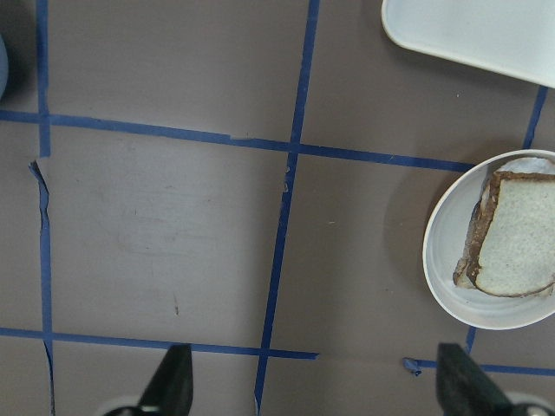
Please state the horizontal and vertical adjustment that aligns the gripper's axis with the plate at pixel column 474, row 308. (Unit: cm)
20.7 centimeters right and 8.4 centimeters down

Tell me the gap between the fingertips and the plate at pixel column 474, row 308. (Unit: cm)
roughly 36.1 centimeters

